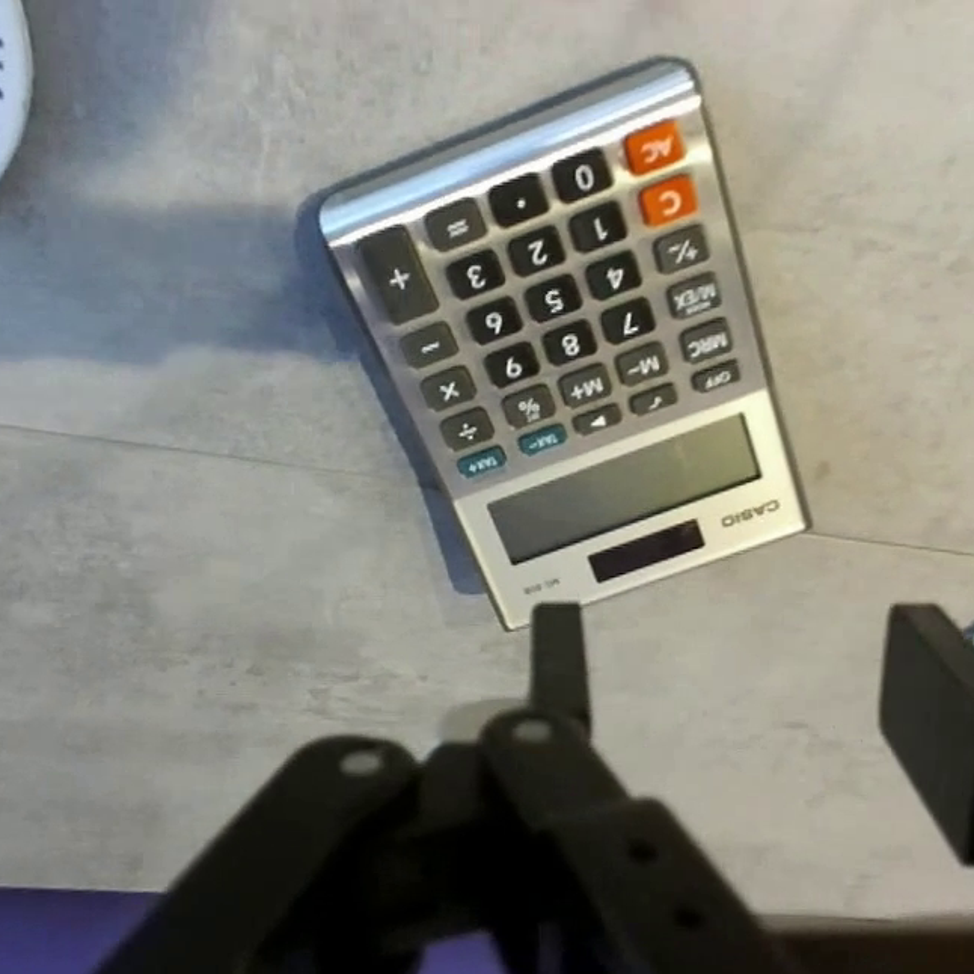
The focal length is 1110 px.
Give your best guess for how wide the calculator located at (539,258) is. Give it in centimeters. 10.1
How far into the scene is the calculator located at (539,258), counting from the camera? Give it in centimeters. 28.6
